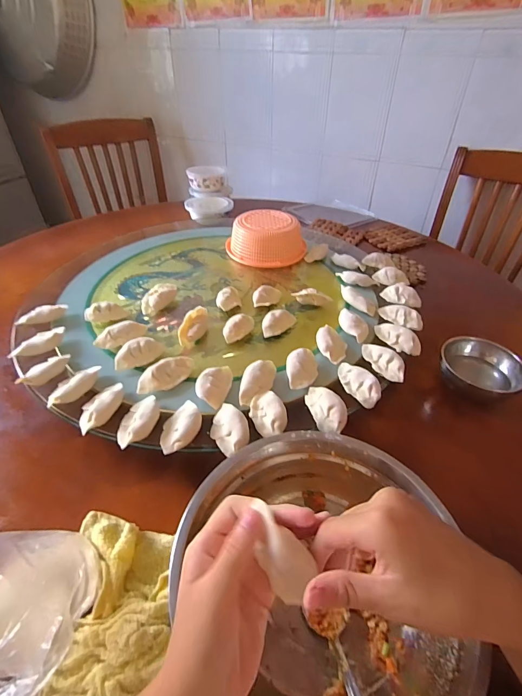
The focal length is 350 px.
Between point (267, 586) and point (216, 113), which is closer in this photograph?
point (267, 586)

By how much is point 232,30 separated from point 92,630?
5.112 ft

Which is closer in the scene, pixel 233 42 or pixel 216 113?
pixel 233 42

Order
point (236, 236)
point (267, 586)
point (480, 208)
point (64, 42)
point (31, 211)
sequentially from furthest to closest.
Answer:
point (31, 211), point (64, 42), point (480, 208), point (236, 236), point (267, 586)

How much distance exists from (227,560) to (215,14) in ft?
5.135

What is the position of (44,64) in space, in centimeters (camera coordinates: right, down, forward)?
(-84.6, -110.8, 137.4)

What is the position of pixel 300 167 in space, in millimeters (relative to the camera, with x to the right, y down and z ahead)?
(151, -685, 1335)

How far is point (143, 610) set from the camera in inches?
11.73

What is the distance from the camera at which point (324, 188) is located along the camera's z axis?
1.330m

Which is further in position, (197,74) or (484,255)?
(197,74)

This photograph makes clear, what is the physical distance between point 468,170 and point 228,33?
2.977 feet

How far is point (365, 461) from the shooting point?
37.3cm

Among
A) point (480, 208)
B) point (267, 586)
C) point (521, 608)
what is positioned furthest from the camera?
point (480, 208)

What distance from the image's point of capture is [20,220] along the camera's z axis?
1.722 meters

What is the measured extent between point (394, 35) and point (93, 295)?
3.699 ft

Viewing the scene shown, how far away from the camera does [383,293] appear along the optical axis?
0.633 meters

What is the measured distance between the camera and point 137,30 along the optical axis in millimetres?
1285

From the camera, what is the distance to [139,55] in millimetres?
1341

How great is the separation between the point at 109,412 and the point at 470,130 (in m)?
1.265

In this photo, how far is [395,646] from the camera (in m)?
0.303

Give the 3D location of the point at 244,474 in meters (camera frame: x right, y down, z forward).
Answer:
(-0.017, 0.133, 0.369)

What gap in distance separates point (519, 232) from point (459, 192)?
220mm

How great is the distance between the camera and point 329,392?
1.422ft
